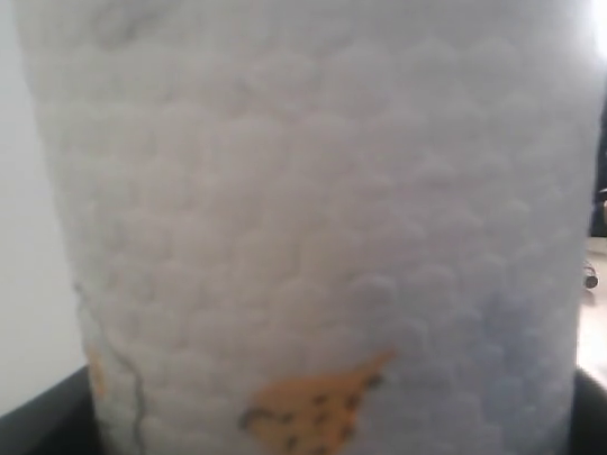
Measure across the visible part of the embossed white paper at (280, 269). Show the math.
Real size ≈ 6.5 cm
Endpoints: (72, 269), (581, 269)
Size in the image = 581 − 72 = 509 px
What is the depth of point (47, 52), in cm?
6.0
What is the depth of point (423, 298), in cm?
6.1
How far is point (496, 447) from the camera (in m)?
0.07
